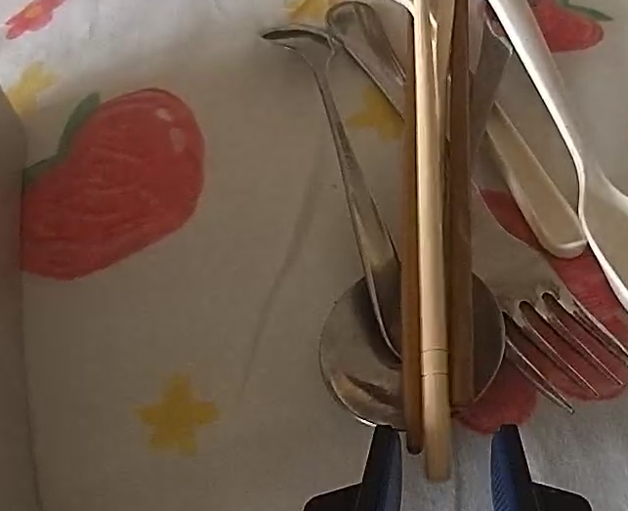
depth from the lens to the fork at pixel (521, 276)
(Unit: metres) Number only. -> 0.149
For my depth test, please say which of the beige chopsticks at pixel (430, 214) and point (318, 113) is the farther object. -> point (318, 113)
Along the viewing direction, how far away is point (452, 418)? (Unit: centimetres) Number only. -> 13.4
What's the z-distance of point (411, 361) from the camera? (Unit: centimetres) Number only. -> 13.2
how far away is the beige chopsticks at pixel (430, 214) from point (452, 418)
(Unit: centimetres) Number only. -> 4.9
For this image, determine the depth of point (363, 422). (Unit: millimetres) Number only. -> 137
